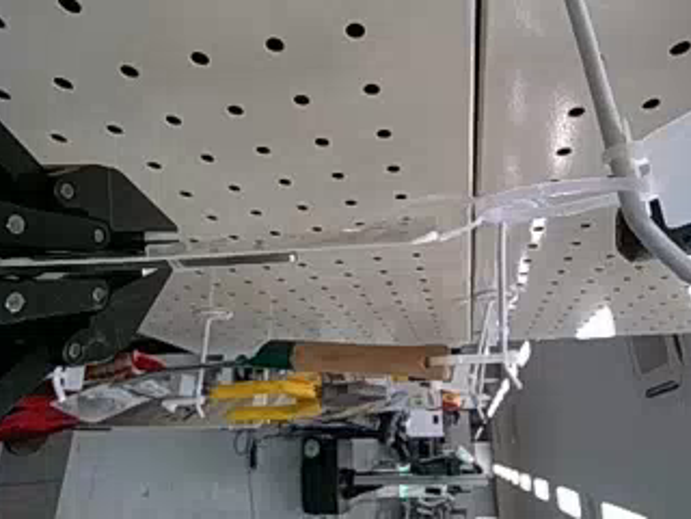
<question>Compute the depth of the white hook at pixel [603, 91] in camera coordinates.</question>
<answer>9.5 centimeters</answer>
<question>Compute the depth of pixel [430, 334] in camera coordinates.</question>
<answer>56.4 centimeters</answer>
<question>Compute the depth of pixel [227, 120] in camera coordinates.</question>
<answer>20.3 centimeters</answer>
